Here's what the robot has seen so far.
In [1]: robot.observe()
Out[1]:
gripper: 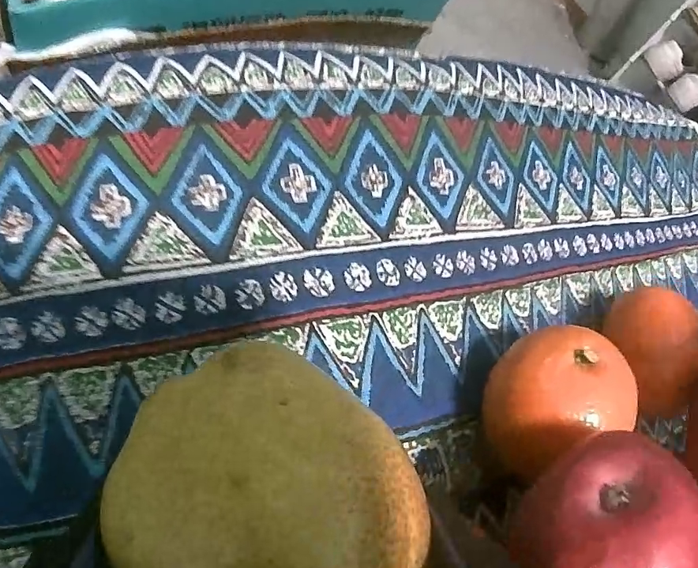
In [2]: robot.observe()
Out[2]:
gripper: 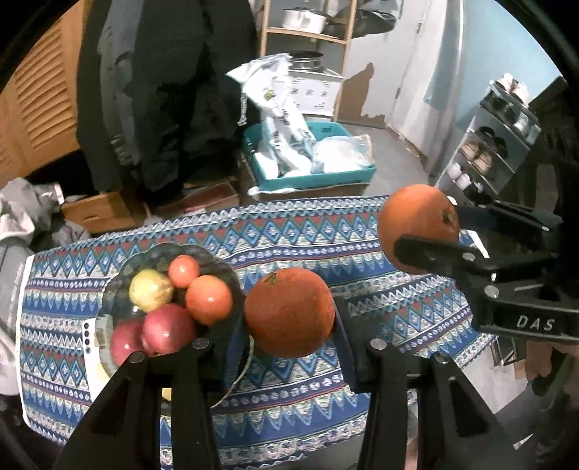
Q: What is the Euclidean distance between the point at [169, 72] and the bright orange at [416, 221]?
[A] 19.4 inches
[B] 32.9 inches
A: A
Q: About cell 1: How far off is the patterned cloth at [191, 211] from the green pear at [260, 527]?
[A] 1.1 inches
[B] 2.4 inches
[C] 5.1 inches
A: C
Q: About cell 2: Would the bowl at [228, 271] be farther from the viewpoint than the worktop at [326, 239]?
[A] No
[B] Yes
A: A
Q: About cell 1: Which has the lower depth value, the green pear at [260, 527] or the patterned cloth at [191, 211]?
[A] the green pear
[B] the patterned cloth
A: A
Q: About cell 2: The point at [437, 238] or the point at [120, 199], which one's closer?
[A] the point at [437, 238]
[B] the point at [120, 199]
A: A
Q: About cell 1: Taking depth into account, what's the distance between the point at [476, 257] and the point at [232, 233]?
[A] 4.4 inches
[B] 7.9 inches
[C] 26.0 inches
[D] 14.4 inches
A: A
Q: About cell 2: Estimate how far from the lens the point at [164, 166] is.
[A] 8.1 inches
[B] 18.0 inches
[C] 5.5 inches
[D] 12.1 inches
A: B
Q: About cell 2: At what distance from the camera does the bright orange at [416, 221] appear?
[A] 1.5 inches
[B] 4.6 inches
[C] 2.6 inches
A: B
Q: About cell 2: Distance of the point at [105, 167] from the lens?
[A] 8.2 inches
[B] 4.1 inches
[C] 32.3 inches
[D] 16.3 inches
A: D
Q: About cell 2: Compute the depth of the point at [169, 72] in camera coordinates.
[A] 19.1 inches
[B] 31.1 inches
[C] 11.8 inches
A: C
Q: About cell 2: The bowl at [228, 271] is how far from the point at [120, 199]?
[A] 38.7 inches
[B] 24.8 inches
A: B
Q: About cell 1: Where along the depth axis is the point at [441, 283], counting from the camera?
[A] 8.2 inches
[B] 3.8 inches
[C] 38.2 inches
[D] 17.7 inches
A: A
